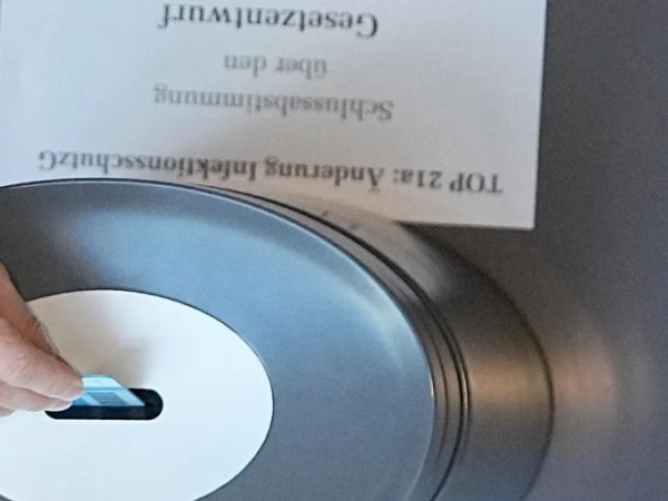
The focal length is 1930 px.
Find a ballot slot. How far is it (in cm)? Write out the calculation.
Location: (116, 410)
Edge pixels: (46, 414), (163, 403)
Apparent size = sqrt((163 - 46)**2 + (414 - 403)**2) = 118 px
True size ~ 7.1 cm
Distance = focal length * true size / apparent size = 1930 * 7.1 / 118 = 116.1 cm
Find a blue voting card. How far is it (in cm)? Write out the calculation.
Location: (106, 393)
Edge pixels: (84, 390), (144, 403)
Apparent size = sqrt((144 - 84)**2 + (403 - 390)**2) = 61 px
True size ~ 3.7 cm
Distance = focal length * true size / apparent size = 1930 * 3.7 / 61 = 117.1 cm
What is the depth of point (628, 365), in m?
1.312
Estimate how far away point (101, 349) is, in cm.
117.5
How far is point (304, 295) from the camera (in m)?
1.137
